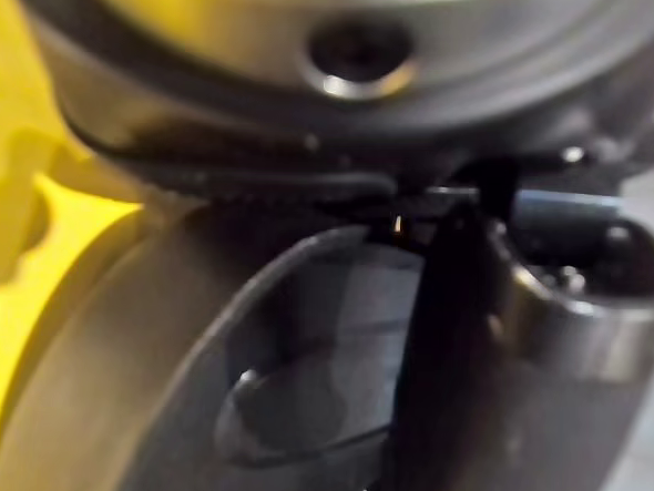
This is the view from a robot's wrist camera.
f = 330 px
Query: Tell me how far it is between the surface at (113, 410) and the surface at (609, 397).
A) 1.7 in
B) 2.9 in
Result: B
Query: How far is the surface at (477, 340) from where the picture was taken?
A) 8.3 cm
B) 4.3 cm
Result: B
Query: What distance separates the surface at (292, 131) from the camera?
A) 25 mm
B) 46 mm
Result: B
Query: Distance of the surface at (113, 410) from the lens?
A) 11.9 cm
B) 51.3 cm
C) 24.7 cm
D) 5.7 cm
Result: D
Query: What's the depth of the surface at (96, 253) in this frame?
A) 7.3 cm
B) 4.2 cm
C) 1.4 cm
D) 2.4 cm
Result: A
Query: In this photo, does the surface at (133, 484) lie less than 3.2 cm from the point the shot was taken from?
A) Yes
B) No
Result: B
